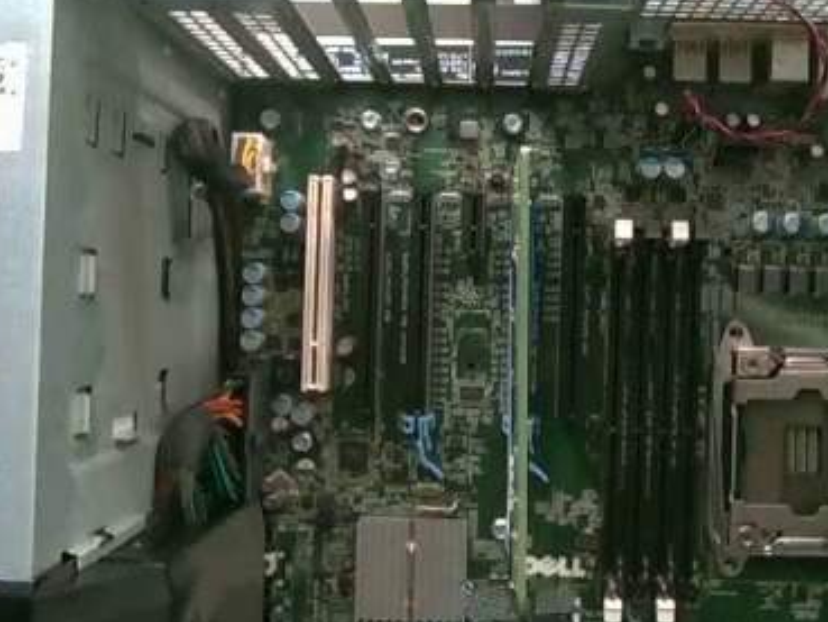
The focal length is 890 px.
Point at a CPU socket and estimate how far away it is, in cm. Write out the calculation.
Location: (804, 481)
Opposite edges: (804, 557), (808, 348)
Apparent size = √((808 - 804)² + (557 - 348)²) = 209 px
Physical size ≈ 8.4 cm
Distance = focal length · physical size / apparent size = 890 · 8.4 / 209 = 35.8 cm
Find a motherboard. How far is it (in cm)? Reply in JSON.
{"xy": [591, 353], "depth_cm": 36.1}
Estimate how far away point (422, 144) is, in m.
0.364
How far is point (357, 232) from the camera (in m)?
0.361
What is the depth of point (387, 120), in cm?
36.5
